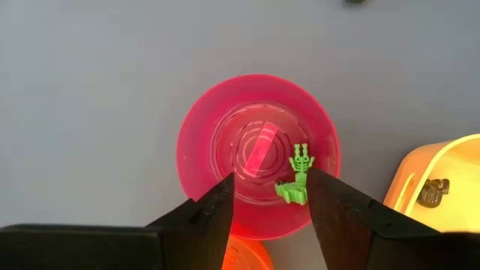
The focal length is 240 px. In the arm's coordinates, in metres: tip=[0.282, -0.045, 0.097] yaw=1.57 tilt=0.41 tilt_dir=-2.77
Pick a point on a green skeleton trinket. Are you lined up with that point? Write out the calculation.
Green skeleton trinket: pixel (298, 176)
Spot straight below the gripper: (272, 163)
Error right in the picture ≈ 0.021 m
Error up in the picture ≈ -0.010 m
Picture right, in the arm's axes = (cos(yaw), sin(yaw)) = (cos(1.57), sin(1.57)) = (0.001, 1.000)
Picture up, in the arm's axes = (-sin(yaw), cos(yaw)) = (-1.000, 0.001)
Move = error right · picture right + error up · picture up = 0.021 · (0.001, 1.000) + (-0.010) · (-1.000, 0.001) = (0.010, 0.021) m
Target = tip + move = (0.282, -0.045) + (0.010, 0.021) = (0.292, -0.024) m
Length of the move = √(0.010² + 0.021²) = 0.023 m
Lined up (within 0.02 m)? 0.023 ≥ 0.02, so no
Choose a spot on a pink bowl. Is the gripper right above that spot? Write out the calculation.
Pink bowl: pixel (258, 153)
Spot straight below the gripper: (272, 163)
Error right in the picture ≈ -0.012 m
Error up in the picture ≈ 0.009 m
Picture right, in the arm's axes = (cos(yaw), sin(yaw)) = (cos(1.57), sin(1.57)) = (0.001, 1.000)
Picture up, in the arm's axes = (-sin(yaw), cos(yaw)) = (-1.000, 0.001)
Move = error right · picture right + error up · picture up = -0.012 · (0.001, 1.000) + 0.009 · (-1.000, 0.001) = (-0.009, -0.012) m
Target = tip + move = (0.282, -0.045) + (-0.009, -0.012) = (0.273, -0.057) m
Length of the move = √((-0.009)² + (-0.012)²) = 0.015 m
Lined up (within 0.02 m)? 0.015 < 0.02, so yes
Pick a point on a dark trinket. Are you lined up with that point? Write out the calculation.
Dark trinket: pixel (433, 190)
Spot straight below the gripper: (272, 163)
Error right in the picture ≈ 0.120 m
Error up in the picture ≈ -0.018 m
Picture right, in the arm's axes = (cos(yaw), sin(yaw)) = (cos(1.57), sin(1.57)) = (0.001, 1.000)
Picture up, in the arm's axes = (-sin(yaw), cos(yaw)) = (-1.000, 0.001)
Move = error right · picture right + error up · picture up = 0.120 · (0.001, 1.000) + (-0.018) · (-1.000, 0.001) = (0.018, 0.120) m
Target = tip + move = (0.282, -0.045) + (0.018, 0.120) = (0.300, 0.075) m
Length of the move = √(0.018² + 0.120²) = 0.121 m
Lined up (within 0.02 m)? 0.121 ≥ 0.02, so no
